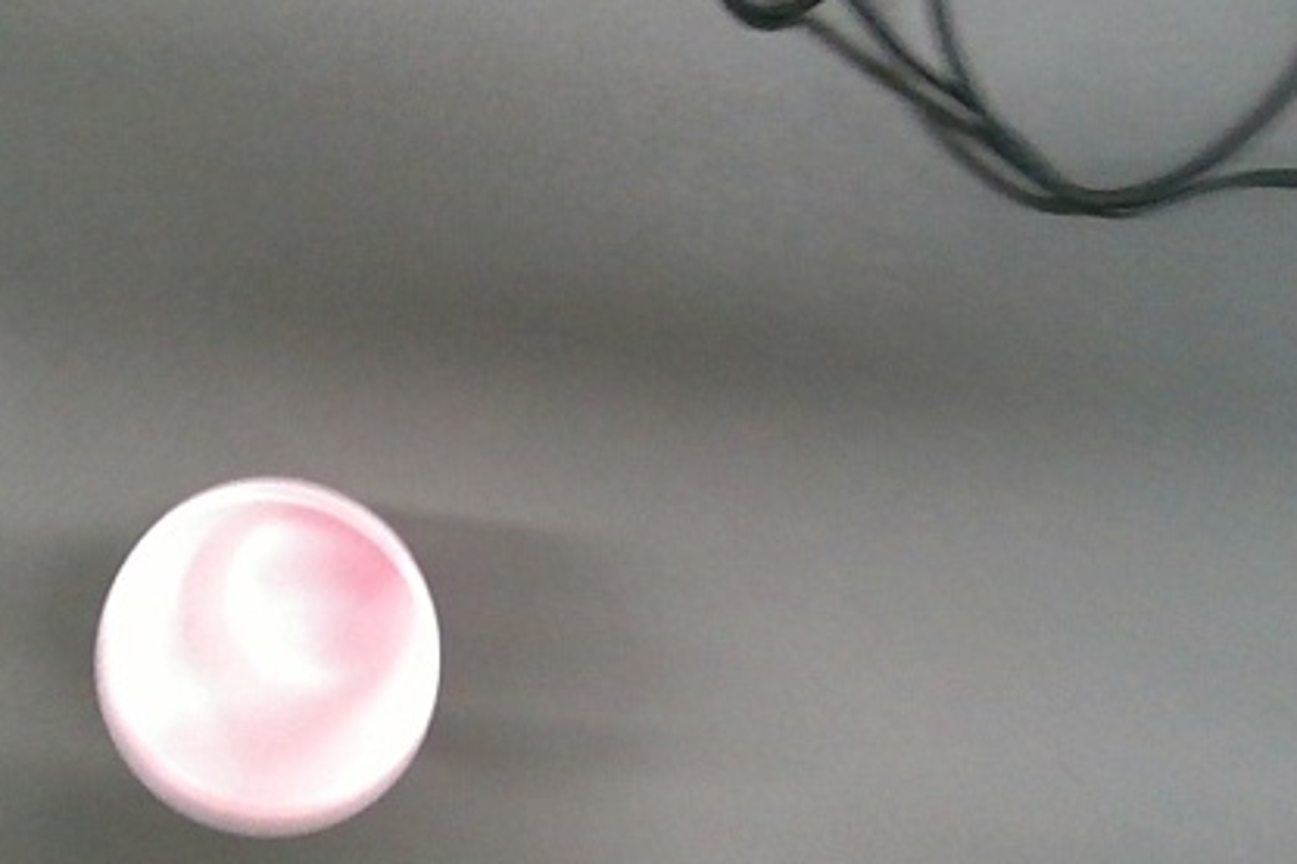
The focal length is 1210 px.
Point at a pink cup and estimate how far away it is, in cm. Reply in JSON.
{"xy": [266, 640], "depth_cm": 33.8}
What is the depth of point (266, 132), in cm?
34.2
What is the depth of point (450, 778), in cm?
36.1
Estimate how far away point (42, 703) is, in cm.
35.9
